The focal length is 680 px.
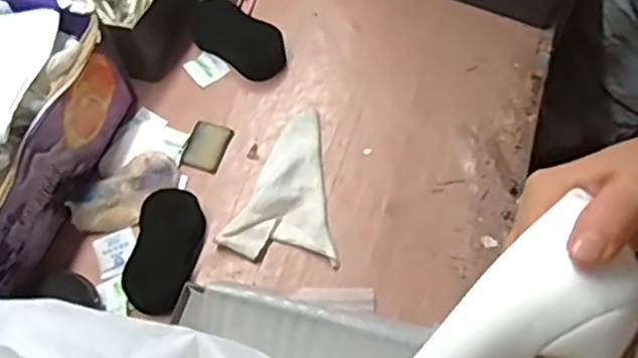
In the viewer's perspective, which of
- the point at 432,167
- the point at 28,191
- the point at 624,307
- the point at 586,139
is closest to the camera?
the point at 624,307

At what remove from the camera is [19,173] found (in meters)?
0.633

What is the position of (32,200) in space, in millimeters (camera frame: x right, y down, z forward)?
(-282, 21, 670)

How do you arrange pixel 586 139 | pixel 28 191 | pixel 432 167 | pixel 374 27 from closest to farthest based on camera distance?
pixel 28 191
pixel 432 167
pixel 374 27
pixel 586 139

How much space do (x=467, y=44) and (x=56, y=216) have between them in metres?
0.511

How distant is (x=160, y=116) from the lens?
2.653 feet

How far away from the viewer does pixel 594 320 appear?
297mm

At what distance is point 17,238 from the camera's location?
0.672 meters

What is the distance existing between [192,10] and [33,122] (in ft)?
0.916

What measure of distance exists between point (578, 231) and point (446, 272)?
0.399m

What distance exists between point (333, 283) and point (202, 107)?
0.901ft

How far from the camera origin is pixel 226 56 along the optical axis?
0.846 meters

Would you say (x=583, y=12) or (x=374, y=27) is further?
(x=583, y=12)

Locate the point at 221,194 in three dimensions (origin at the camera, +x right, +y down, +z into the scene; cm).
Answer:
(-10.8, 1.7, 75.8)

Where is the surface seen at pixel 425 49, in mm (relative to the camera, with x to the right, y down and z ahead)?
(130, -159, 834)

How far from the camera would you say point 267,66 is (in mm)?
835

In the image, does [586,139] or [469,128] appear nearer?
[469,128]

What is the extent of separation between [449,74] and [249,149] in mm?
252

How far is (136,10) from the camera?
0.825 m

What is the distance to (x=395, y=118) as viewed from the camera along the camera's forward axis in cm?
78.9

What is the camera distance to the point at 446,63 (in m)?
0.819

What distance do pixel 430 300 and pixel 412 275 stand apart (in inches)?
1.30
